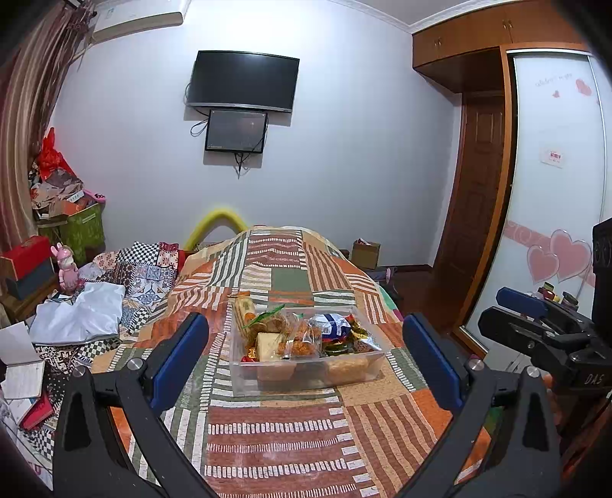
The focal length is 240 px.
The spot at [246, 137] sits 1.40 metres from the camera.
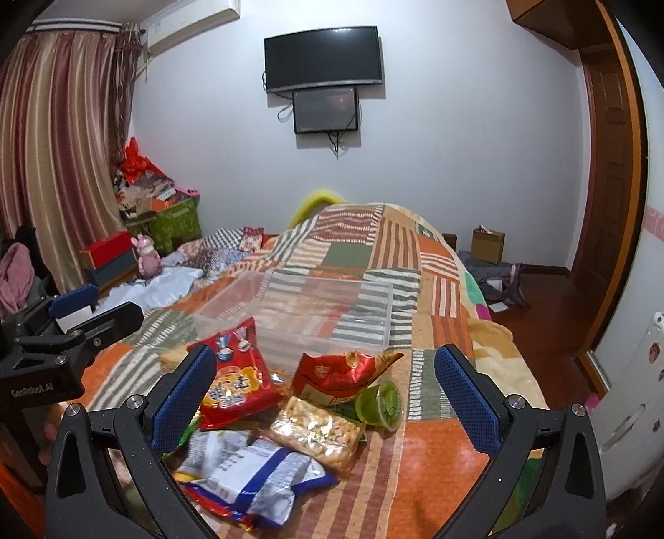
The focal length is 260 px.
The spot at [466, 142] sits 1.37 metres from the camera.
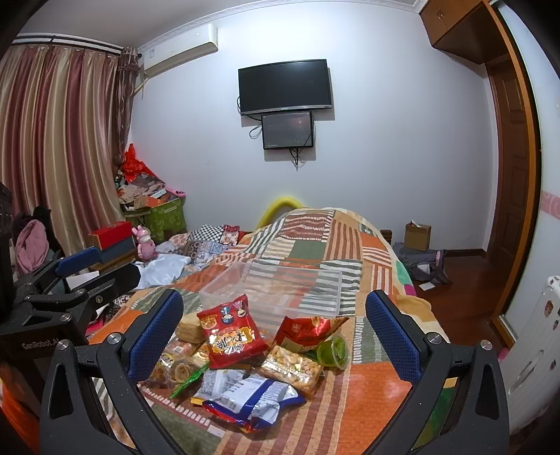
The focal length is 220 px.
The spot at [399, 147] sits 1.43 metres from the camera.
